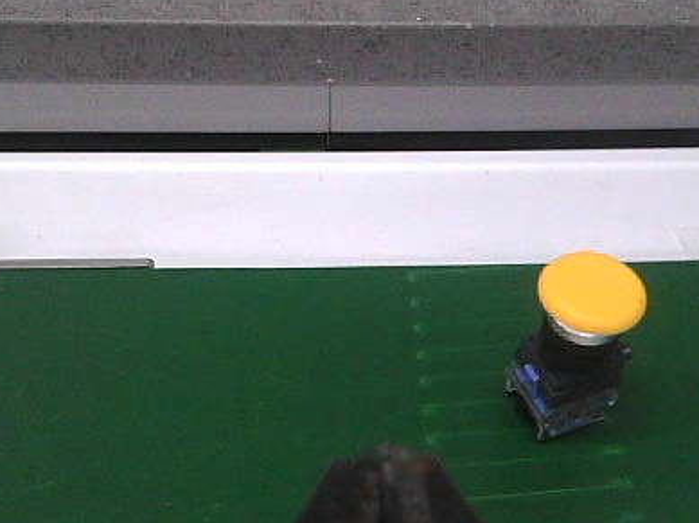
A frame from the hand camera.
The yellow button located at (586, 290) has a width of 3.8 cm.
